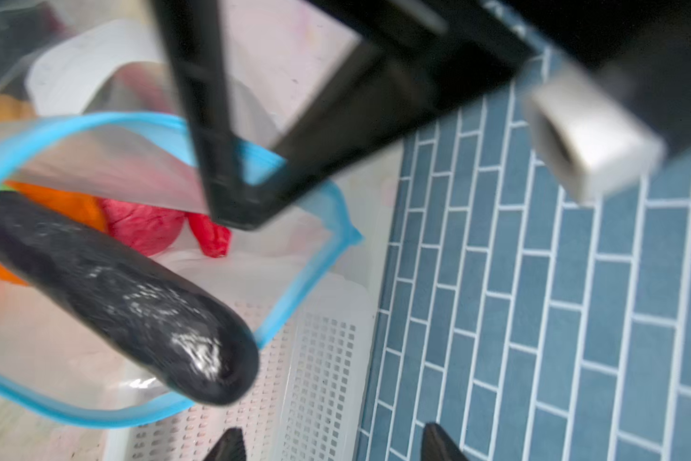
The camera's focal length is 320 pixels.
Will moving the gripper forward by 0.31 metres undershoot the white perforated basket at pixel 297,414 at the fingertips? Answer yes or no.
No
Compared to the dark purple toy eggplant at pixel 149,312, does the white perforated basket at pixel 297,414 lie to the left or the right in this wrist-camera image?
Right
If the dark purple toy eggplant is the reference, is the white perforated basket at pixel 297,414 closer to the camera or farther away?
Farther
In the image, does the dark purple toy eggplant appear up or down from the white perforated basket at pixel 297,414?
Up
